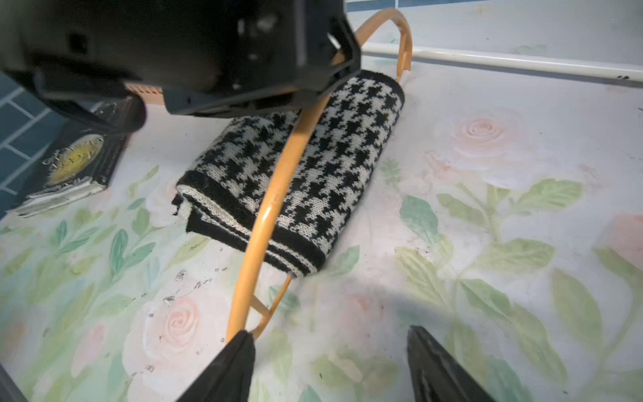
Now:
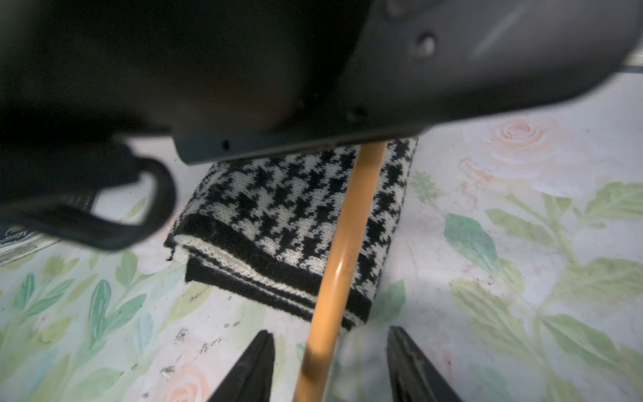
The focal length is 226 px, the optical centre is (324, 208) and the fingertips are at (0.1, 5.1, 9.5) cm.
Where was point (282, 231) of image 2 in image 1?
[262, 194]
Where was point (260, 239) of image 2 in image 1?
[242, 198]
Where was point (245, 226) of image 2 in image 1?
[232, 186]
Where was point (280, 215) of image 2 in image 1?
[262, 181]
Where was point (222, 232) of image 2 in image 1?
[212, 187]
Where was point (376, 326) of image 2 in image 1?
[331, 277]
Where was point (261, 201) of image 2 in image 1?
[246, 168]
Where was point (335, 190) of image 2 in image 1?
[310, 167]
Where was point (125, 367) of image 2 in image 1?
[136, 294]
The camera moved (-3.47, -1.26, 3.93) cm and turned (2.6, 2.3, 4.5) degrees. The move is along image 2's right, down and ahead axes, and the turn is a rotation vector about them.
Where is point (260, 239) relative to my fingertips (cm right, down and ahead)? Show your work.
Match in image 1: (242, 198)
Lens distortion: small
With the camera's turn undone = (242, 198) rotated by (-2.6, -2.3, -4.5) degrees = (231, 215)
Shift in x = 231 − 260 = -29 px
Pixels from centre = 231 − 324 = -93 px
Depth = (focal length × move right − pixels from centre × move ahead) ÷ shift = (226 × (-3.47) − (-93) × 3.93) ÷ (-29) = (-784.22 − (-365.49)) ÷ (-29) = -418.73 ÷ (-29) = 14.4 cm
Right of the camera ≈ -4.1 cm
Down from the camera ≈ 1.8 cm
Offset = (right, down, depth) − fingertips = (-4.1, 1.8, 14.4) − (0.1, 5.1, 9.5) = (-4.2, -3.3, 4.9) cm
Between the fingers? no
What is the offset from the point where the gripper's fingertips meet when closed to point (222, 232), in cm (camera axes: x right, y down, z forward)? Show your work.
Match in image 1: (212, 187)
Lens distortion: small, but non-square pixels can throw off triangulation
Depth by eye ≈ 12.9 cm
Right of the camera = (x − centre x) × depth ÷ focal length = (222 − 324) × 12.9 ÷ 226 = -5.8 cm
Down from the camera = (y − centre y) × depth ÷ focal length = (232 − 208) × 12.9 ÷ 226 = 1.4 cm
Offset = (right, down, depth) − fingertips = (-5.8, 1.4, 12.9) − (0.1, 5.1, 9.5) = (-5.9, -3.7, 3.4) cm
Between the fingers? no
